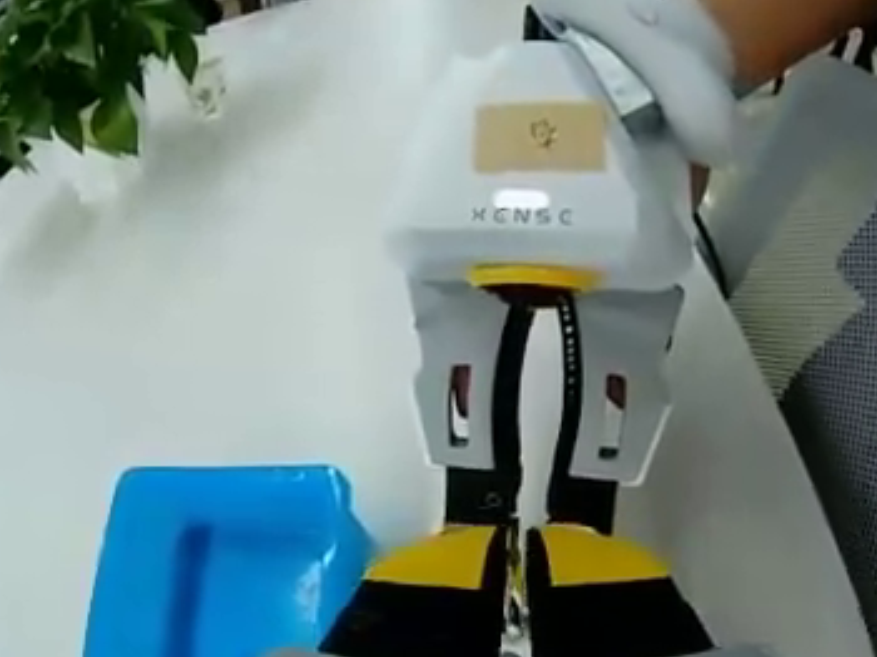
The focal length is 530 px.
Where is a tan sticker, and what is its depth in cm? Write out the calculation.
Position in the image: (560, 136)
Edge pixels: (477, 137), (605, 137)
Apparent size = 605 - 477 = 128 px
Actual size ≈ 2.5 cm
Depth = focal length × actual size / apparent size = 530 × 2.5 / 128 = 10.4 cm
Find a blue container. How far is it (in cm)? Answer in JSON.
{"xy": [231, 562], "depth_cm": 20.9}
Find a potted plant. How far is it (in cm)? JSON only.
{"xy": [103, 8], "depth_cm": 35.9}
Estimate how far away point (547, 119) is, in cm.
9.9
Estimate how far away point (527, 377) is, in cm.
29.1
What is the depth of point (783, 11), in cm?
17.6
